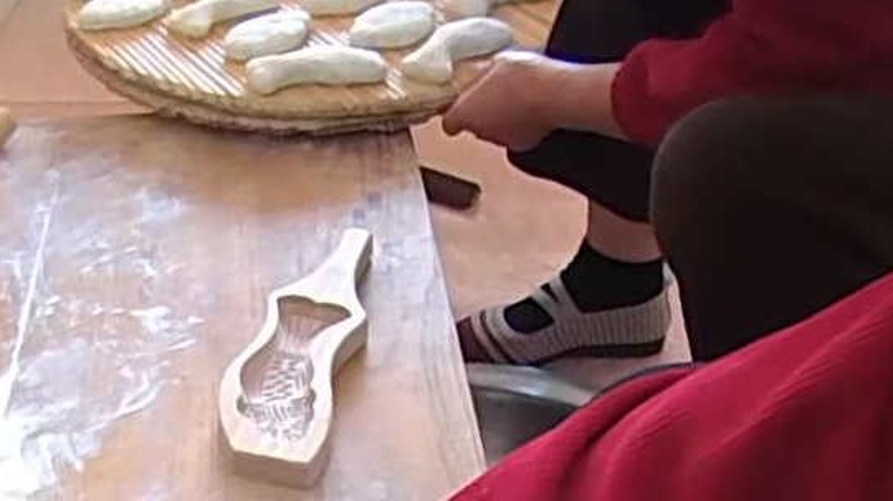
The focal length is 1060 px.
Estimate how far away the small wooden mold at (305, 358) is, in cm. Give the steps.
Edges: (349, 228), (265, 481)
True size ≈ 18.6 cm
Size in the image = √((349 - 265)² + (481 - 228)²) = 267 px
Depth = focal length × true size / size in the image = 1060 × 18.6 / 267 = 73.8 cm
